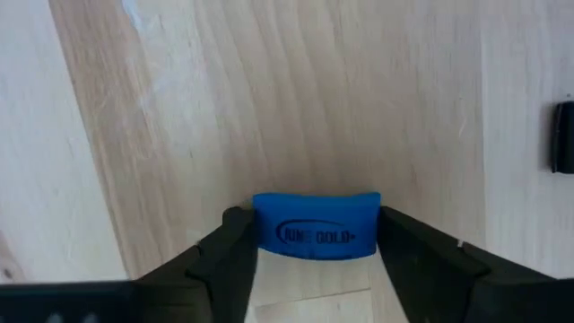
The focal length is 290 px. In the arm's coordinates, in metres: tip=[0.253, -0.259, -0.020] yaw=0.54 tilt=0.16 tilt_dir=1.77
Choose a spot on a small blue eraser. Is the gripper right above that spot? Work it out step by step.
Small blue eraser: pixel (315, 225)
Going straight down, the gripper lands at: (316, 215)
Error right in the picture ≈ -0.002 m
Error up in the picture ≈ 0.004 m
Picture right, in the arm's axes = (cos(yaw), sin(yaw)) = (cos(0.54), sin(0.54)) = (0.858, 0.514)
Picture up, in the arm's axes = (-sin(yaw), cos(yaw)) = (-0.514, 0.858)
Move = error right × picture right + error up × picture up = -0.002 × (0.858, 0.514) + 0.004 × (-0.514, 0.858) = (-0.004, 0.002) m
New position = tip + move = (0.253, -0.259) + (-0.004, 0.002) = (0.249, -0.257) m
Length of the move = √((-0.004)² + 0.002²) = 0.004 m
Lined up (within 0.02 m)? 0.004 < 0.02, so yes
